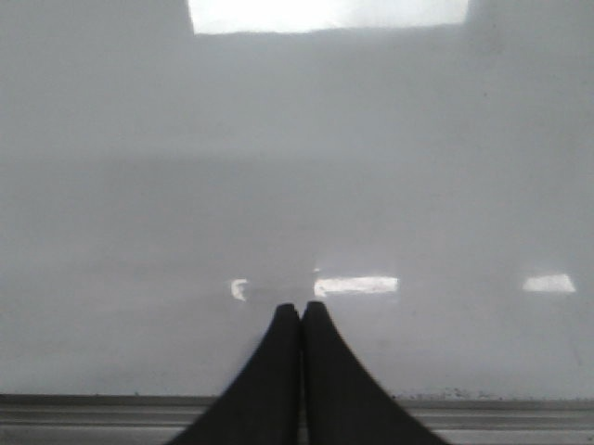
the rail at (501, 412) left/right of gripper:
Right.
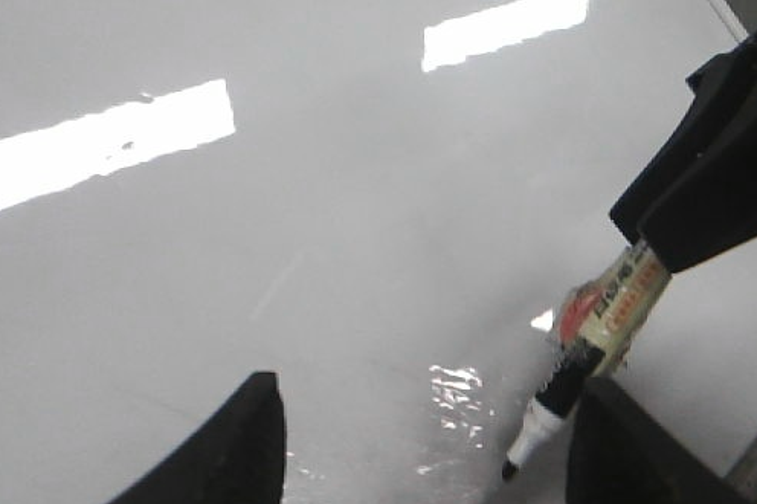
the marker at (589, 352) left/right of gripper:
Right.
